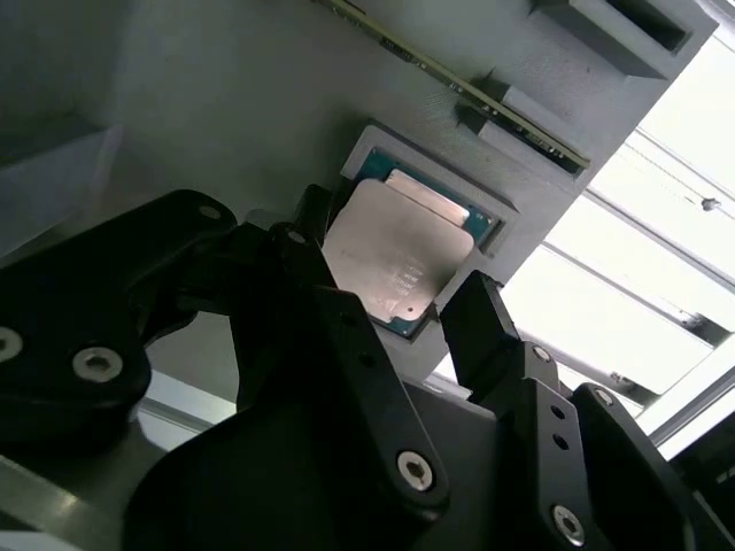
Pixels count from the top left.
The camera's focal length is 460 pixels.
What is the depth separation between the spot at (x=470, y=341) and the spot at (x=195, y=332), the farther of the two in cm?
The spot at (x=195, y=332) is 4.9 centimeters farther back.
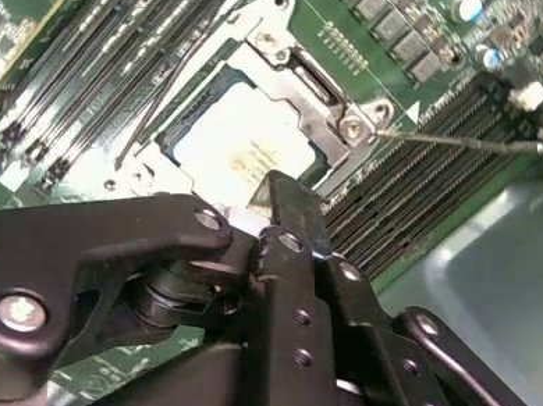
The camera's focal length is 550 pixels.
What is the depth separation between the spot at (x=307, y=298) and the spot at (x=496, y=188), the farther of the two in cm?
The spot at (x=496, y=188) is 14.0 centimeters farther back.
